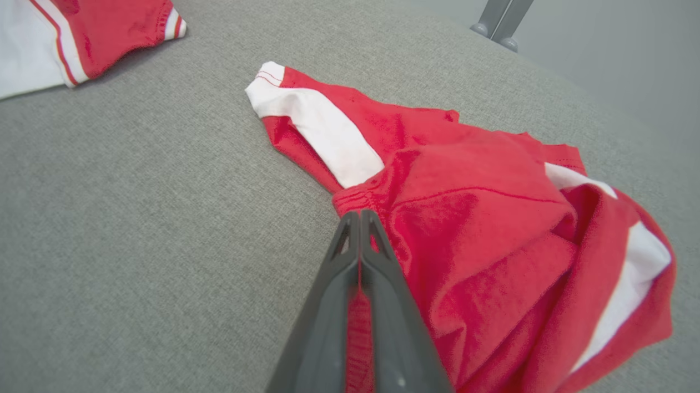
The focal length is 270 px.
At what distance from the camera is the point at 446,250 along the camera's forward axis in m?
0.10

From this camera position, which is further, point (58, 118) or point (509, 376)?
point (58, 118)

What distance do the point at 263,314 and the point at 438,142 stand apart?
14.2cm

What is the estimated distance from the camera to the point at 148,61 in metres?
0.22

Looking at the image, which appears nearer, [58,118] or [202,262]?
[202,262]

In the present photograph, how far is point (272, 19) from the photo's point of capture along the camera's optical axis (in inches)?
10.11

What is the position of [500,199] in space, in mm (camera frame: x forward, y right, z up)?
(103, 57, -1)

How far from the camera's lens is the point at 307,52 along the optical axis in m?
0.24

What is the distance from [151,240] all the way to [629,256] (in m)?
0.24

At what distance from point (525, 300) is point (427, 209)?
0.162 ft

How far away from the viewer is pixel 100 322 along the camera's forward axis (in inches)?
5.63

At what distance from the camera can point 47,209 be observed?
166mm

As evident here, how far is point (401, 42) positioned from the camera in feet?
0.85

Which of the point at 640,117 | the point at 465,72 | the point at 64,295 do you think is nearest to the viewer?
the point at 64,295

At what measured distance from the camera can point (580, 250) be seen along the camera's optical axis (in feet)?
0.35

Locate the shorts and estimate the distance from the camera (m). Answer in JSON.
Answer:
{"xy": [482, 219], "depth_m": 0.100}

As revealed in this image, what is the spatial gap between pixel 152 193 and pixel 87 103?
104 millimetres

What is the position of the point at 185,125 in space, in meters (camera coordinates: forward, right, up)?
(0.192, -0.117, 0.051)
